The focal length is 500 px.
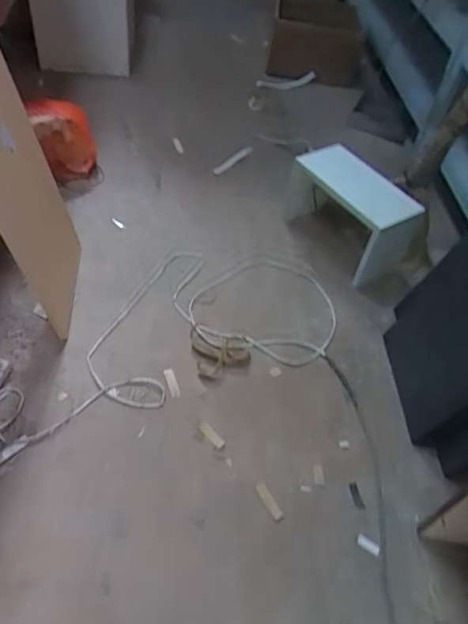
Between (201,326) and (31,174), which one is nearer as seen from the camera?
(31,174)

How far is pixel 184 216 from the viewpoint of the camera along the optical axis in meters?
1.654

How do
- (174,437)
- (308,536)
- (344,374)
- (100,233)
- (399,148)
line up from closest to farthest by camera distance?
(308,536)
(174,437)
(344,374)
(100,233)
(399,148)

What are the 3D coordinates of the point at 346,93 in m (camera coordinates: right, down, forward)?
(0.470, -0.911, 2.080)

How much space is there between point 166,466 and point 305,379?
0.408m

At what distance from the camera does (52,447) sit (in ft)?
3.644

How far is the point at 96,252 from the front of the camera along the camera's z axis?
147.1 cm

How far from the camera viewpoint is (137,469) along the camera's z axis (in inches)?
43.31

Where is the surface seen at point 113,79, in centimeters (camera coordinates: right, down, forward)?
(-53.4, -103.1, 221.0)

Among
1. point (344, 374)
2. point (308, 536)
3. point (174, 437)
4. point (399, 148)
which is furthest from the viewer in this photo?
point (399, 148)

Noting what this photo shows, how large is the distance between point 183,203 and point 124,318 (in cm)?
56.3

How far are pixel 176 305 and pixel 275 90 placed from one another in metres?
1.219

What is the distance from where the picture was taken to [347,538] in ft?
3.387

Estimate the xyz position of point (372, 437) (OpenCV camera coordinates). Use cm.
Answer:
(32.9, 29.7, 118.4)

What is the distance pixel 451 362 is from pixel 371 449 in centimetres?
28.9

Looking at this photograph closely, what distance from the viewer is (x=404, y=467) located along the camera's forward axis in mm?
1147

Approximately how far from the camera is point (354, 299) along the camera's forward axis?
4.718 ft

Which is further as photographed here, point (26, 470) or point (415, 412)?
point (415, 412)

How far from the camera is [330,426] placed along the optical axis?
1.188 metres

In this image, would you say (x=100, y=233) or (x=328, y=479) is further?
(x=100, y=233)

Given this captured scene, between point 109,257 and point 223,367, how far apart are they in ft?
1.614

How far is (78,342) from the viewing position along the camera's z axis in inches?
49.90

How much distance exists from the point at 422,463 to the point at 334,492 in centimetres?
23.7
